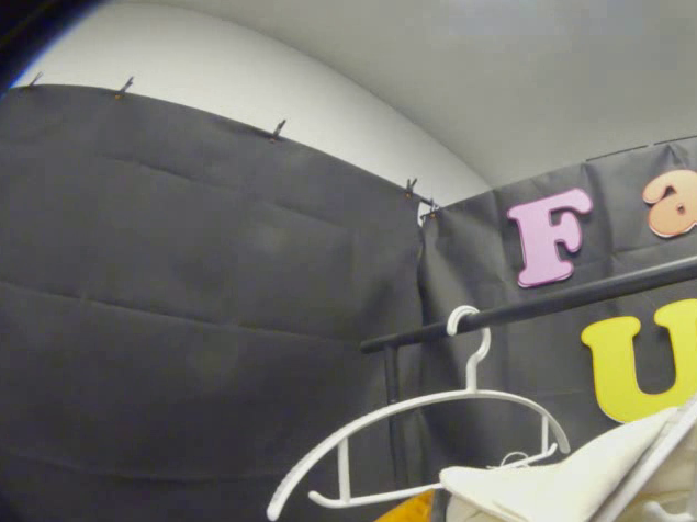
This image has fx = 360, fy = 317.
The range offset of the spot at pixel [358, 355] beyond the spot at pixel [672, 322] is 0.404 m.
From the lens, the clothes rail seen at [669, 269] is about 0.164 m away.
The spot at pixel [664, 314] lies at roughly 0.578 m from the camera.
Ranking the spot at pixel [662, 270] and the spot at pixel [647, 139] by depth, the farther comes out as the spot at pixel [647, 139].
The spot at pixel [363, 208] is at a depth of 1.298 m.
The range from the camera to the spot at pixel [346, 321] is 0.997 m.
